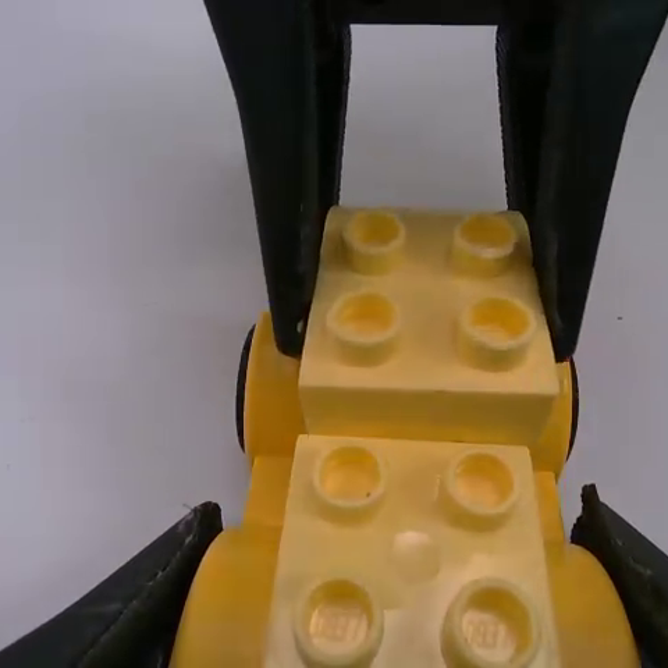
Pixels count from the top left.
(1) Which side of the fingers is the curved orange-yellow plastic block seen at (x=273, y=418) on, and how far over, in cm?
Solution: Left 1.9 centimetres.
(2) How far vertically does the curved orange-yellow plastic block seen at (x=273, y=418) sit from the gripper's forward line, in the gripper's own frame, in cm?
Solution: Up 2.1 centimetres.
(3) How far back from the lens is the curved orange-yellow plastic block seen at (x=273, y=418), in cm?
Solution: About 9.1 centimetres.
